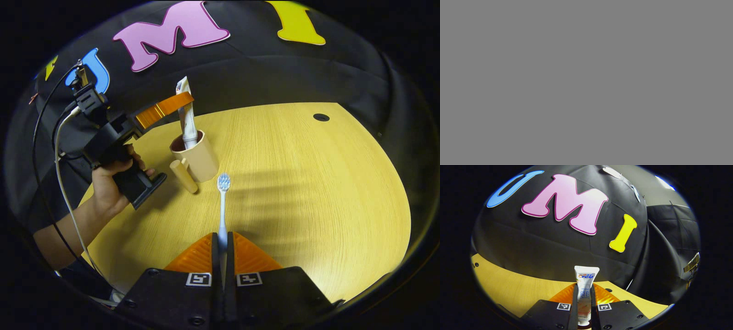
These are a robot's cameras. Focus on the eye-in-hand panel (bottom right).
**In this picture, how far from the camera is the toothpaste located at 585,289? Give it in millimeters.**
113 mm

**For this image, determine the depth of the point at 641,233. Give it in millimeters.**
620 mm

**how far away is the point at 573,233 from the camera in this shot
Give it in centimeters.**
33.5 cm

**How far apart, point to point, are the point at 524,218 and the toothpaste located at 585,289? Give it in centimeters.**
34.1 cm

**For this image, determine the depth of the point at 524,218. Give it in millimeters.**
215 mm

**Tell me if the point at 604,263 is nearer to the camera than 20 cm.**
No

